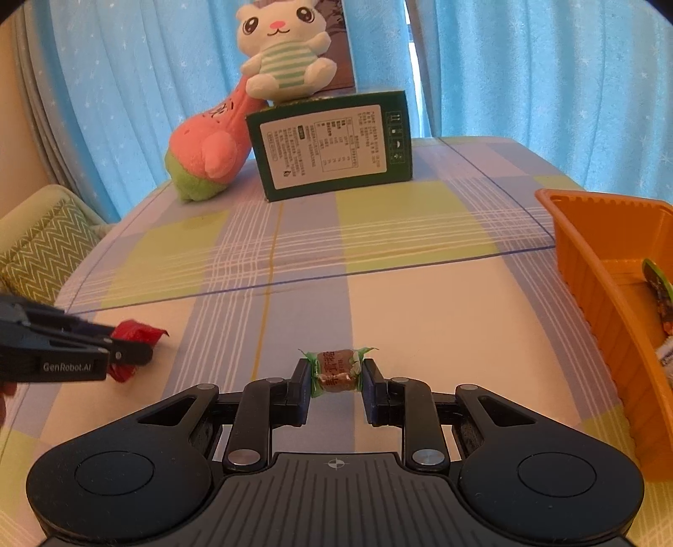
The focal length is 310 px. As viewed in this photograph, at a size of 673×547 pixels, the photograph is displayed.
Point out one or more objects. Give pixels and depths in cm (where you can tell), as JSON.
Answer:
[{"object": "green-wrapped candy", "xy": [336, 370], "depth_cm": 13.6}, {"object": "dark green box", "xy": [332, 147], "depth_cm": 37.3}, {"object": "whole white bear plush", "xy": [281, 54], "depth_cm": 31.4}, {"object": "orange tray", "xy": [589, 269], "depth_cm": 16.5}, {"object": "zigzag-patterned cushion", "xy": [37, 256]}]

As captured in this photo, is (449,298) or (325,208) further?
(325,208)

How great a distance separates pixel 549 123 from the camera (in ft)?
1.72

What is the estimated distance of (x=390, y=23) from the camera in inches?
17.15

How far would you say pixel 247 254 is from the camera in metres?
0.33

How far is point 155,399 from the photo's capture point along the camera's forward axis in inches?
8.15

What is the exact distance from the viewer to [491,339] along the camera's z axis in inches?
8.06

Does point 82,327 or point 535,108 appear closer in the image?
point 82,327

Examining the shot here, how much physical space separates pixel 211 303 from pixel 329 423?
0.536 feet

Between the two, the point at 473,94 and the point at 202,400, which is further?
the point at 473,94

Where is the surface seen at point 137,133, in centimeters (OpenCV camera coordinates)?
(-66.4, -53.3, 81.7)

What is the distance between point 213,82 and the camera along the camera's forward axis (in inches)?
24.85

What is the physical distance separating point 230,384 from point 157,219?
379 mm

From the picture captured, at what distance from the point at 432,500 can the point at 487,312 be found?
207mm

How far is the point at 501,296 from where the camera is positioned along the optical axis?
0.761 ft

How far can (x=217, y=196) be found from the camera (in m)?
0.47

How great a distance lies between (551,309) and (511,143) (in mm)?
472

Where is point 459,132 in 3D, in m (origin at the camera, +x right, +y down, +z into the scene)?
(0.290, -0.369, 0.629)
